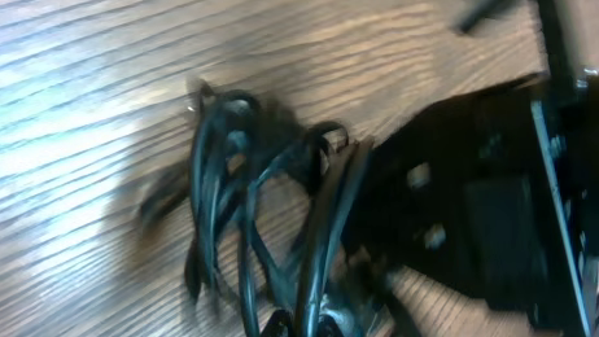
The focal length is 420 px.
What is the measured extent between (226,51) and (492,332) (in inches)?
12.15

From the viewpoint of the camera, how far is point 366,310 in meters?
0.266

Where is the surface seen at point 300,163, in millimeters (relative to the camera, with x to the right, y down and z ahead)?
(0, -2, 251)

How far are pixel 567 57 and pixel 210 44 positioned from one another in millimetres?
172

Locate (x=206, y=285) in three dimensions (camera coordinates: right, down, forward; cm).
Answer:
(-4.6, 5.9, 20.9)

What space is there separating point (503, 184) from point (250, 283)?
0.147m

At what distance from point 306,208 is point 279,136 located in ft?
0.149

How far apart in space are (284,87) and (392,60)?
10.5 cm

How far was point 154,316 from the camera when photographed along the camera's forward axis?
194 millimetres

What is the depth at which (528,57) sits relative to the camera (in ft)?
1.479

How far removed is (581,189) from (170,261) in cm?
17.0

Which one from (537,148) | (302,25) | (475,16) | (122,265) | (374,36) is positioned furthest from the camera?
(374,36)

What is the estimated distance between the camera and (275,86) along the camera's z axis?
9.94 inches

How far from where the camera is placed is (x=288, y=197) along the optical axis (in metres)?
0.246

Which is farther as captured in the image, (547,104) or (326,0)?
(326,0)

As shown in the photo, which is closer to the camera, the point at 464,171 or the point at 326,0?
the point at 464,171

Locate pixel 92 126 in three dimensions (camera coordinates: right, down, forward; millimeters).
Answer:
(-93, -19, 191)

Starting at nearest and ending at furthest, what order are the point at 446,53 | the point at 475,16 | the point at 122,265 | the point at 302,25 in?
the point at 475,16 < the point at 122,265 < the point at 302,25 < the point at 446,53

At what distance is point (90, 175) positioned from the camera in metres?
0.188

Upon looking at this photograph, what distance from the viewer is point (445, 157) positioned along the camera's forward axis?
12.0 cm

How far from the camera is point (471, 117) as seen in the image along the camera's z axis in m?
0.110

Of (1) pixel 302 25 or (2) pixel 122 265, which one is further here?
(1) pixel 302 25

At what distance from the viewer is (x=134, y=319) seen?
0.620 feet
